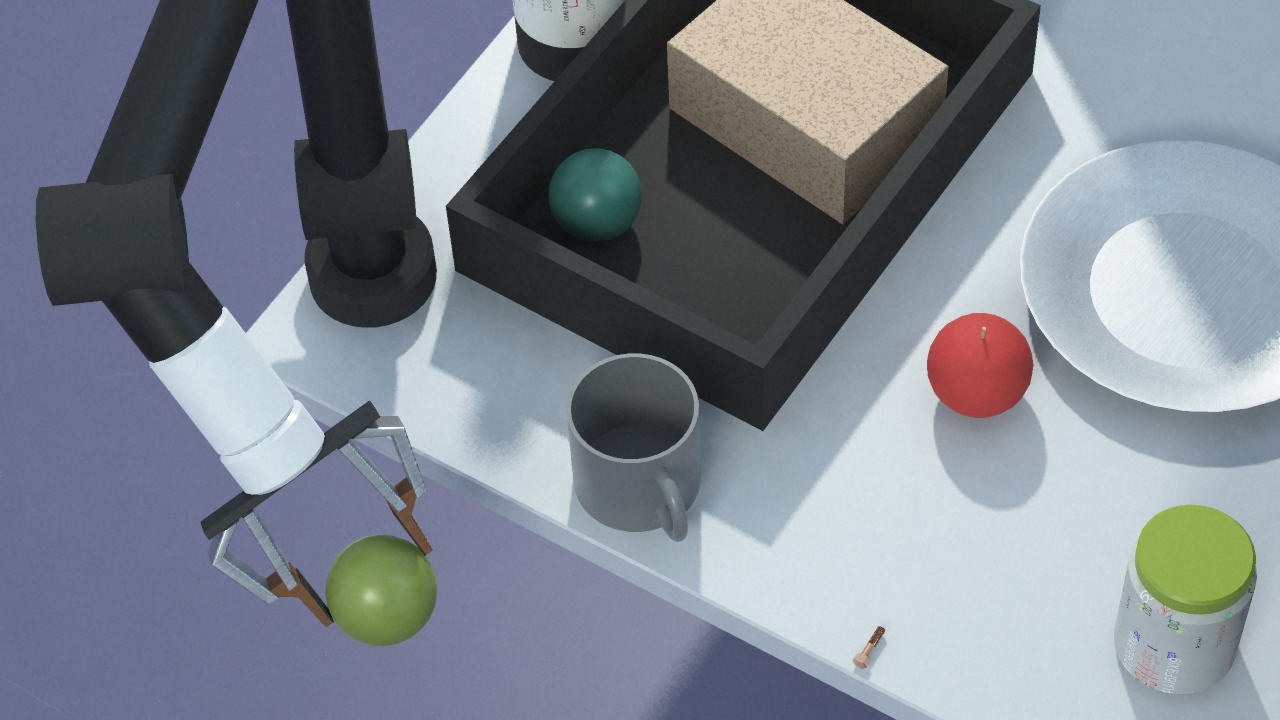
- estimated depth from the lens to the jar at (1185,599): 1.71 meters
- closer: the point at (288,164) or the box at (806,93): the box at (806,93)
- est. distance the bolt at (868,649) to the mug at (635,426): 0.23 meters
